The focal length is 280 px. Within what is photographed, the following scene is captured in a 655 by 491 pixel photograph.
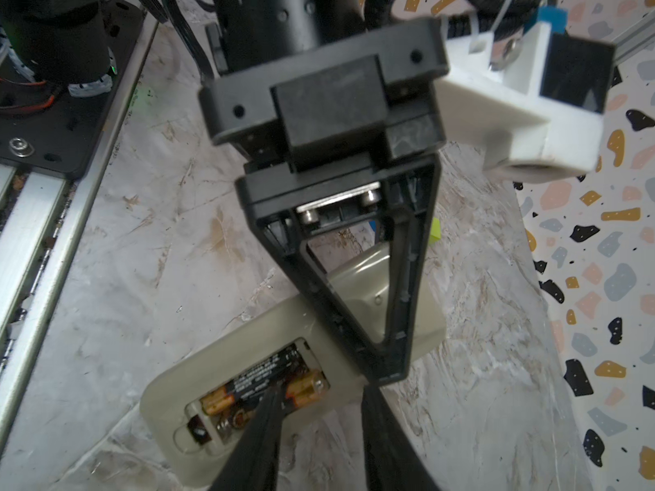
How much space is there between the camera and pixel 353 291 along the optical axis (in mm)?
113

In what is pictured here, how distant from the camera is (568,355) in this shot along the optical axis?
0.531m

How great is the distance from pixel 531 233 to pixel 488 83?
65.7 cm

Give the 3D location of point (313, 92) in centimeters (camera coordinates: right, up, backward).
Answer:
(-0.4, 3.5, -6.7)

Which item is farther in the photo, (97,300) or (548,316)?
(548,316)

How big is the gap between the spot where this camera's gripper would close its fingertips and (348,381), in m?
0.023

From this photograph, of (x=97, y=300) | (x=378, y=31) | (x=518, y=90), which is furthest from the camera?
(x=97, y=300)

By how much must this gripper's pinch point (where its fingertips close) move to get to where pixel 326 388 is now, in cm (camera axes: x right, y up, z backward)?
(0.2, -0.5, -1.8)

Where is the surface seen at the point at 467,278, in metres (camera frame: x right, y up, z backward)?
(0.223, -0.049, -0.445)

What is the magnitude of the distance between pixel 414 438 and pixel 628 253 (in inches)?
19.49

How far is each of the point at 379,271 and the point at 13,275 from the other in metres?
0.252

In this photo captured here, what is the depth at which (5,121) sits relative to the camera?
204 millimetres

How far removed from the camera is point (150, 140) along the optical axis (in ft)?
0.864

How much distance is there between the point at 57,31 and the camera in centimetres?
18.9

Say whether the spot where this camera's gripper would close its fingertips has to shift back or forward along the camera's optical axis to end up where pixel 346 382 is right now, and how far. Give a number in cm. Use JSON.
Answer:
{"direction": "forward", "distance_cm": 2.0}

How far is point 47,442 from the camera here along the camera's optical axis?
0.571ft

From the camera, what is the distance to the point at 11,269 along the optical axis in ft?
0.622

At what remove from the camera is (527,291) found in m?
0.524

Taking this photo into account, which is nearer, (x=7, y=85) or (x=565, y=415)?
(x=7, y=85)

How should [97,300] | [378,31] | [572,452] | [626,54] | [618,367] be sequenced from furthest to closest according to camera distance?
[626,54]
[618,367]
[572,452]
[97,300]
[378,31]

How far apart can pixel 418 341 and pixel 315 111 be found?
9.3cm

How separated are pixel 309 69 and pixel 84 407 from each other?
24.8cm

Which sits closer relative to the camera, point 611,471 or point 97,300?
point 97,300

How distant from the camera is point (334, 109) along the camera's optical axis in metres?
0.068

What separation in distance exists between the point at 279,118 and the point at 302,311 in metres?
0.072

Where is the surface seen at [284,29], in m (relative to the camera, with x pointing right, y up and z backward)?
(-0.014, 0.065, -0.088)

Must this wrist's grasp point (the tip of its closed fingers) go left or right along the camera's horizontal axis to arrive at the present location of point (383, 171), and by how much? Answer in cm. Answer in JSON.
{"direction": "right", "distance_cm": 2.0}
